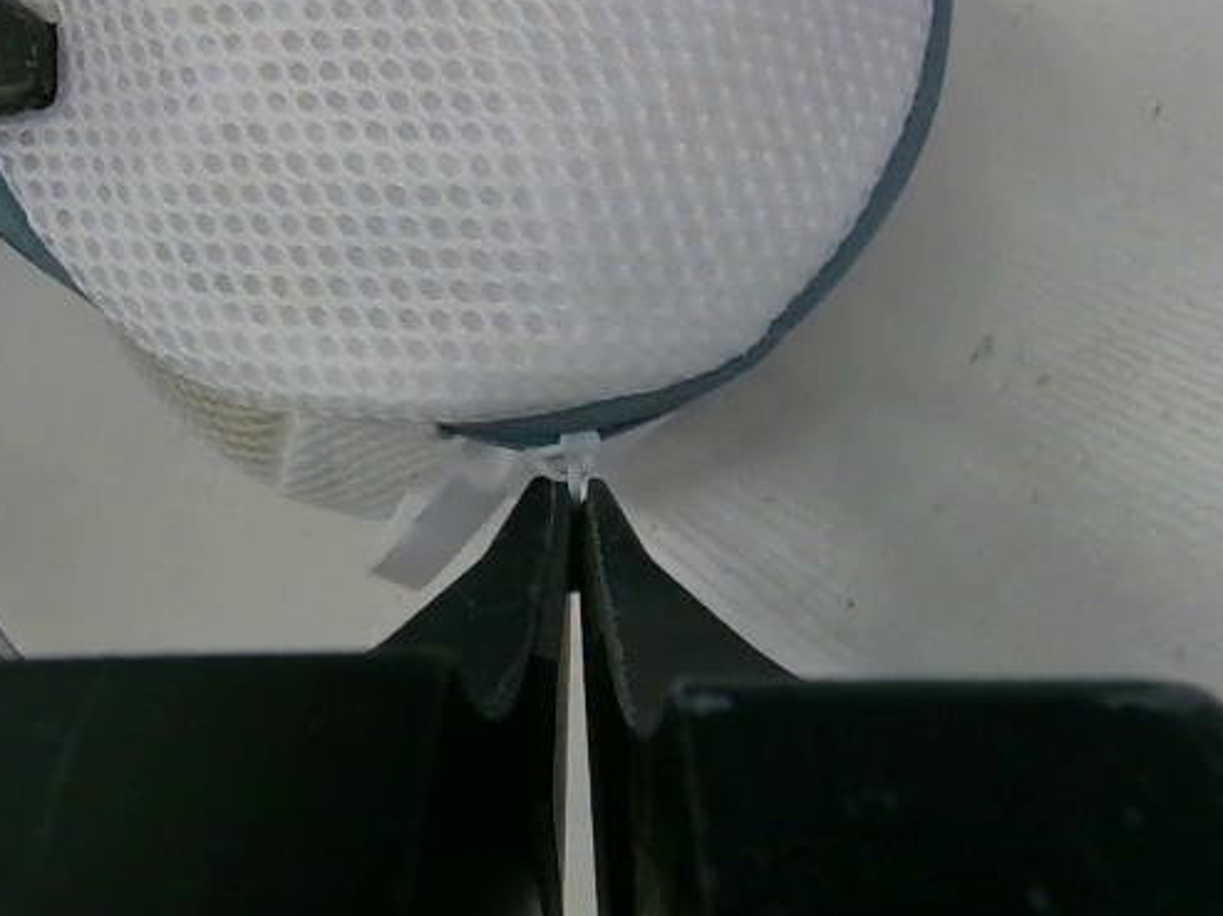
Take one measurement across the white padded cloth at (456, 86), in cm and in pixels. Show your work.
True size ≈ 12.6 cm
Edge pixels: (63, 86), (914, 86)
Size in pixels = 914 - 63 = 851 px
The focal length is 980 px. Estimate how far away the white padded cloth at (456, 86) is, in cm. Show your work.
Distance = focal length · true size / size in pixels = 980 · 12.6 / 851 = 14.5 cm
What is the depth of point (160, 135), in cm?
13.9
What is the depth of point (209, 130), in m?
0.137
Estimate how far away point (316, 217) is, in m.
0.136
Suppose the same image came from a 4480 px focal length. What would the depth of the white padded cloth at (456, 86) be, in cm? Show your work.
Distance = focal length · true size / size in pixels = 4480 · 12.6 / 851 = 66.3 cm
